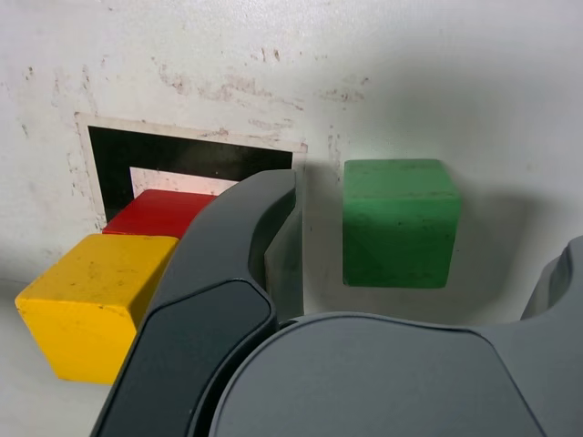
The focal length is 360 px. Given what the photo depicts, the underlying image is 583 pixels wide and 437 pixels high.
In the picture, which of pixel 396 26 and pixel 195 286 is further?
pixel 396 26

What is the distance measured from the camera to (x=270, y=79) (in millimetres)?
147

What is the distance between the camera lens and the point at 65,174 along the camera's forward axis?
184 mm

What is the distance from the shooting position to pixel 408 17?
12.9 cm

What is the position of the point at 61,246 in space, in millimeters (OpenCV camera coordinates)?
(-135, 16, 210)

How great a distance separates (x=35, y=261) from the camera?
21.9 centimetres

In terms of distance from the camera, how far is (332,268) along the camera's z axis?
19.3cm

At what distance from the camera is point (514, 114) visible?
0.141 meters

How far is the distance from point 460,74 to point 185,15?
110 millimetres

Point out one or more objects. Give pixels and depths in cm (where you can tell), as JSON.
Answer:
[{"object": "yellow cube", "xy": [90, 300], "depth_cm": 11.3}, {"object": "green cube", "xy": [400, 224]}]

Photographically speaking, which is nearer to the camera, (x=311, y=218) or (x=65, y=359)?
(x=65, y=359)

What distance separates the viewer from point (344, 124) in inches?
6.00

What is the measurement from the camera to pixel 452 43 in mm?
131

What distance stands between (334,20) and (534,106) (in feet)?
0.279

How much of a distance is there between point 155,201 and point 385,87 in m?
0.116

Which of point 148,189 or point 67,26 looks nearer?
point 67,26

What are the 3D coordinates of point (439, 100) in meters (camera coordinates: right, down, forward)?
(0.061, -0.048, 0.142)

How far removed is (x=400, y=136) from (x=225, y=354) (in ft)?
0.400
